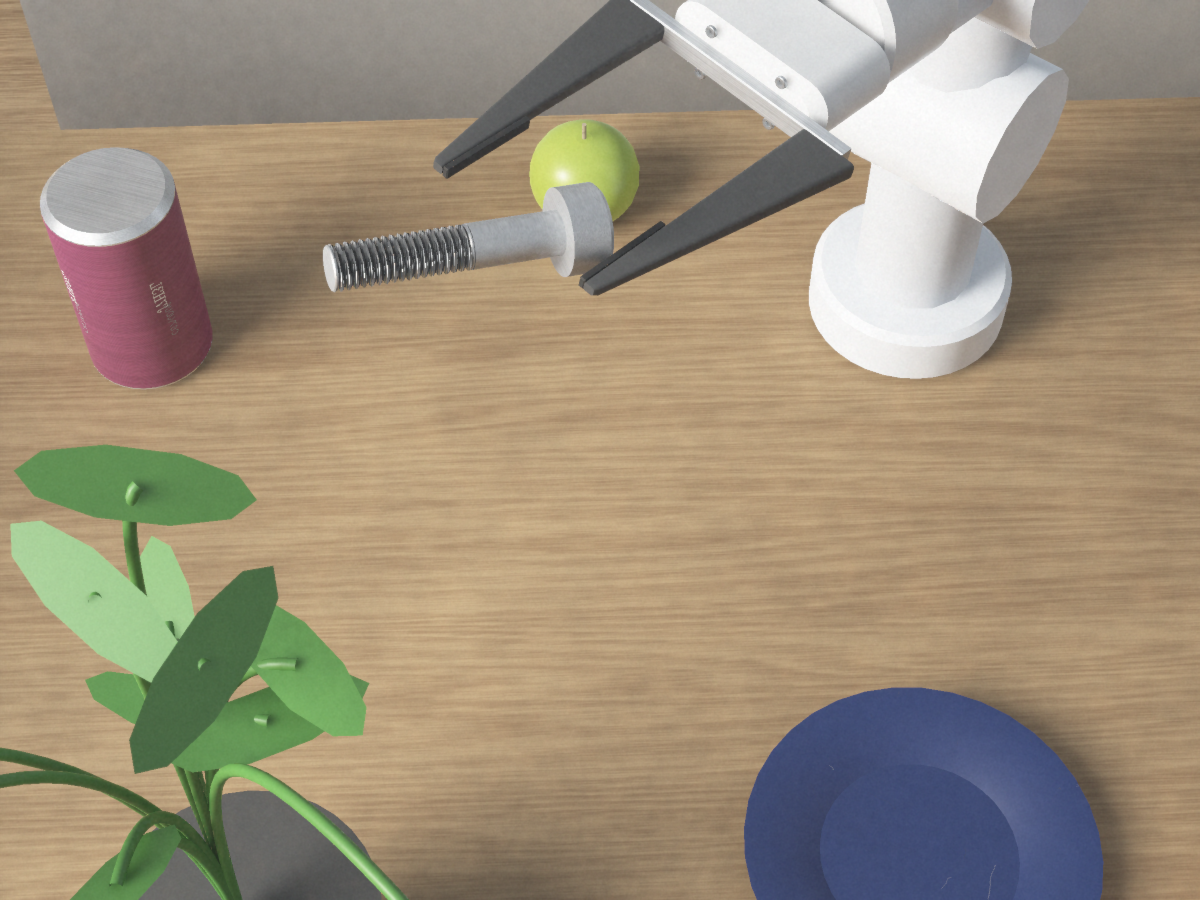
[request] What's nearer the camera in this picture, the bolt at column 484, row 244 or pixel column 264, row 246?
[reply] bolt at column 484, row 244
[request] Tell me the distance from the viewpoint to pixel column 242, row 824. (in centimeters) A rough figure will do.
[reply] 77
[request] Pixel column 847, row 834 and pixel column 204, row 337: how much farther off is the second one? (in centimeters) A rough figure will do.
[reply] 15
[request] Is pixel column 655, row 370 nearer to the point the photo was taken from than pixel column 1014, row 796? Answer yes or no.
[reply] No.
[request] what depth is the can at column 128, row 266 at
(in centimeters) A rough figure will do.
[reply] 94
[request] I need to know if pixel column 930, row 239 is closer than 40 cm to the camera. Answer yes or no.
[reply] No.
